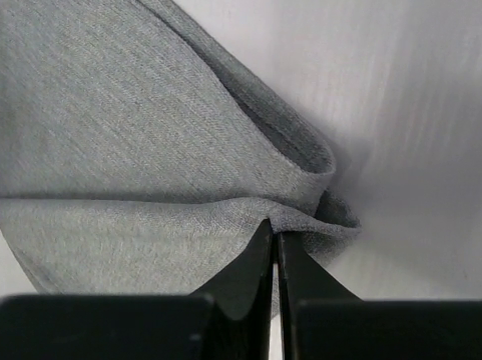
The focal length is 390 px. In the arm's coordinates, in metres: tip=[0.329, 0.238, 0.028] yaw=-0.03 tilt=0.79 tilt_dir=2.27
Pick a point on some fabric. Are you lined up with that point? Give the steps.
Fabric: pixel (131, 154)
Where the gripper would land if lowered vertically: (291, 220)
Error right in the image ≈ -0.092 m
Error up in the image ≈ 0.015 m
Image right, in the arm's axes = (cos(yaw), sin(yaw)) = (cos(-0.03), sin(-0.03)) = (1.000, -0.030)
Image up, in the arm's axes = (-sin(yaw), cos(yaw)) = (0.030, 1.000)
Move = error right · image right + error up · image up = -0.092 · (1.000, -0.030) + 0.015 · (0.030, 1.000) = (-0.092, 0.018) m
Target = tip + move = (0.329, 0.238) + (-0.092, 0.018) = (0.237, 0.256) m
Length of the move = √((-0.092)² + 0.018²) = 0.094 m
Lined up (within 0.02 m)? 0.094 ≥ 0.02, so no
